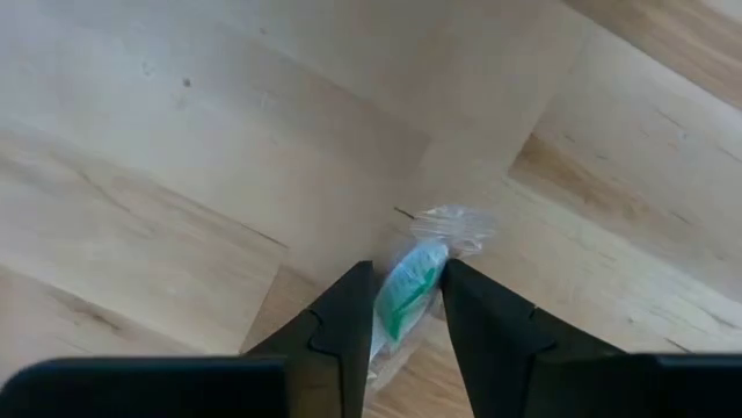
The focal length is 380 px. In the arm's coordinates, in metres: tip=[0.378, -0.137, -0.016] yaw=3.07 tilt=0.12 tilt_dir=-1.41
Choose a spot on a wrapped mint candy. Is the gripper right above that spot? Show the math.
Wrapped mint candy: pixel (405, 289)
Going straight down, the gripper lands at: (414, 272)
Gap right in the picture ≈ -0.003 m
Gap up in the picture ≈ 0.001 m
Picture right, in the arm's axes = (cos(yaw), sin(yaw)) = (cos(3.07), sin(3.07)) = (-0.997, 0.072)
Picture up, in the arm's axes = (-sin(yaw), cos(yaw)) = (-0.072, -0.997)
Move = gap right × picture right + gap up × picture up = -0.003 × (-0.997, 0.072) + 0.001 × (-0.072, -0.997) = (0.003, -0.001) m
Target = tip + move = (0.378, -0.137) + (0.003, -0.001) = (0.381, -0.138) m
Distance to move = √(0.003² + (-0.001)²) = 0.003 m
Lined up (within 0.02 m)? 0.003 < 0.02, so yes
